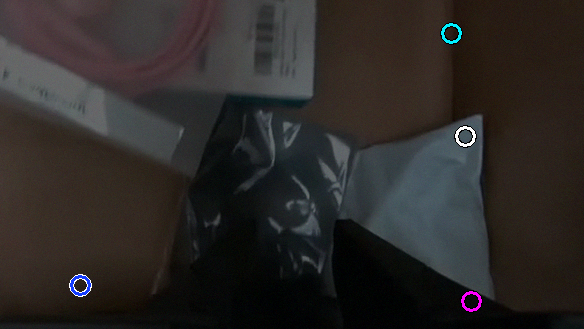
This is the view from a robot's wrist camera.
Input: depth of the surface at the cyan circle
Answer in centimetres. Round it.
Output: 18 cm
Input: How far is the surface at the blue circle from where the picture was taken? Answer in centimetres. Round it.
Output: 14 cm
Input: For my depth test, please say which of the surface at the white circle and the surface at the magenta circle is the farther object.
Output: the surface at the white circle
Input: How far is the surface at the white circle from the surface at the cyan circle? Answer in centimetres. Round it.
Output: 5 cm
